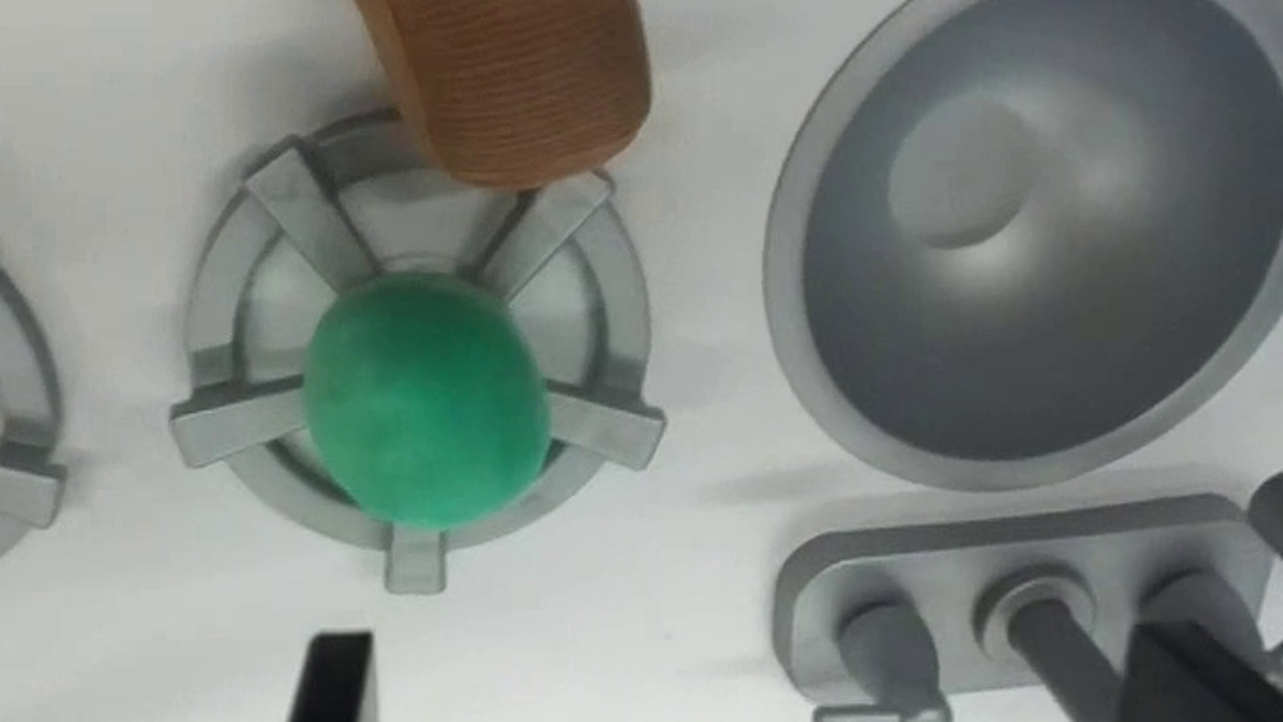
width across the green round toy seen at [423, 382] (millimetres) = 54
